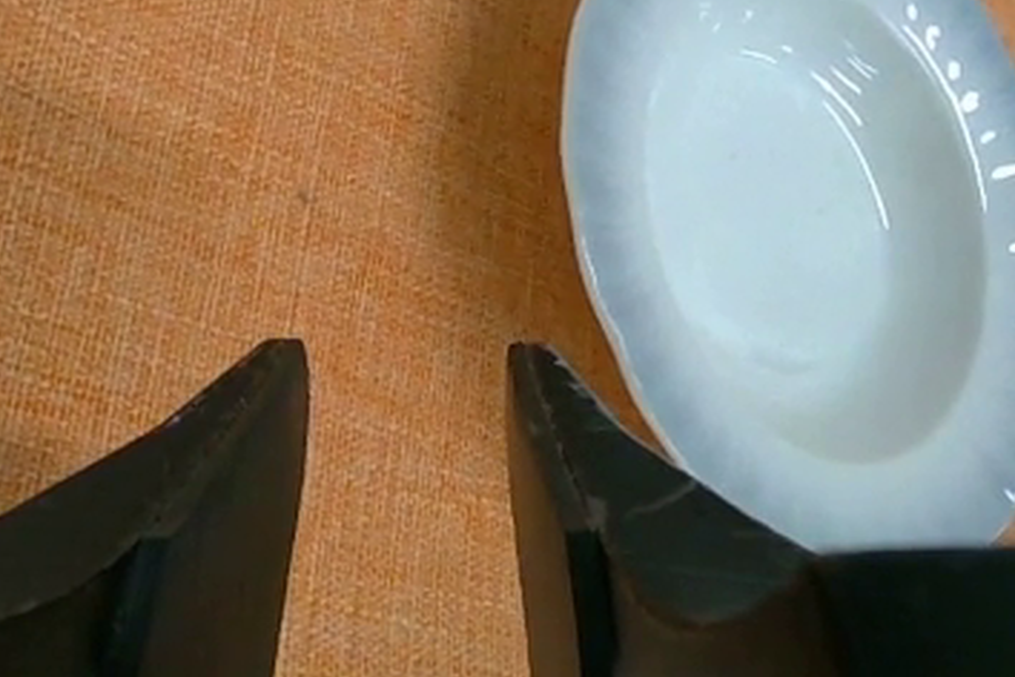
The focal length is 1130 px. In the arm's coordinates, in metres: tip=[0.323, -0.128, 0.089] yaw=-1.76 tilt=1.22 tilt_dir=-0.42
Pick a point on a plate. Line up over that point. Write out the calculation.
Plate: at (818, 213)
Where the gripper would land: (223, 422)
Gap right in the image: about 0.165 m
Gap up in the image: about 0.066 m
Image right, in the arm's axes = (cos(yaw), sin(yaw)) = (cos(-1.76), sin(-1.76)) = (-0.188, -0.982)
Image up, in the arm's axes = (-sin(yaw), cos(yaw)) = (0.982, -0.188)
Move = gap right * image right + gap up * image up = 0.165 * (-0.188, -0.982) + 0.066 * (0.982, -0.188) = (0.034, -0.174) m
New position = tip + move = (0.323, -0.128) + (0.034, -0.174) = (0.357, -0.302) m
Length of the move = sqrt(0.034^2 + (-0.174)^2) = 0.177 m
Lined up before moving (within 0.02 m)? 0.177 >= 0.02, so no
